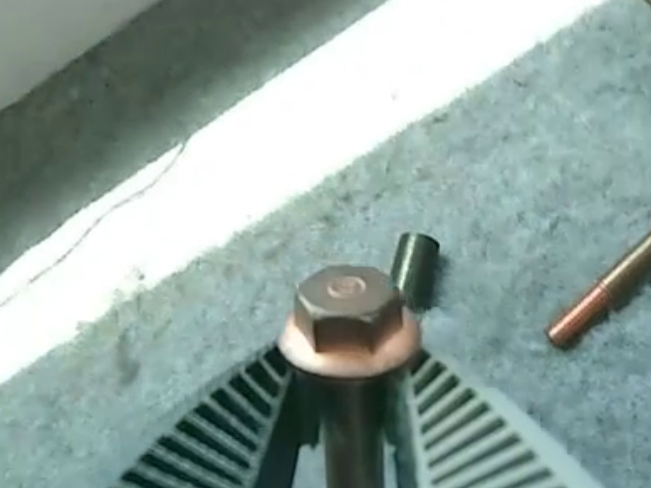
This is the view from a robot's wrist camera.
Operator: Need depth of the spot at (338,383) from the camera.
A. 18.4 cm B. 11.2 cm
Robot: B.
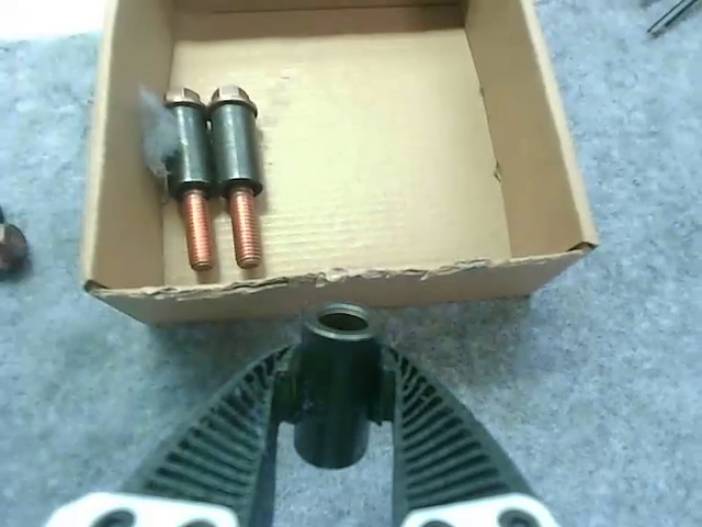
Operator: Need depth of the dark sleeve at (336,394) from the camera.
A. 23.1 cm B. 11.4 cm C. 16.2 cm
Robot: B.
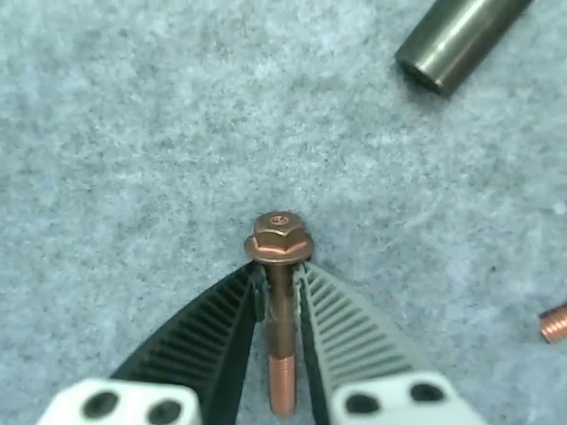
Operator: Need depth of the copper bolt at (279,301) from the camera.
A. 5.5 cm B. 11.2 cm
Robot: B.
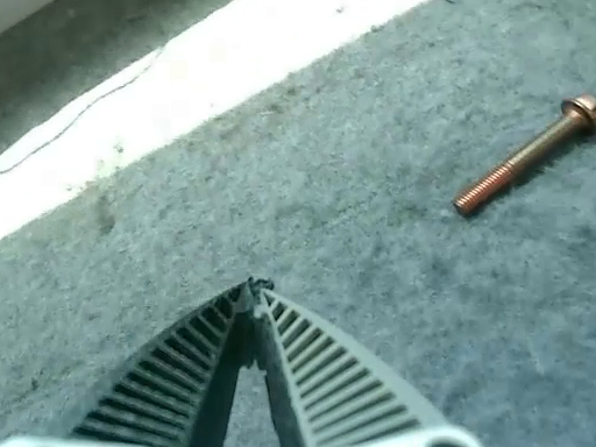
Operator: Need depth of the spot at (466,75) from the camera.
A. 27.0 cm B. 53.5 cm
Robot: A.
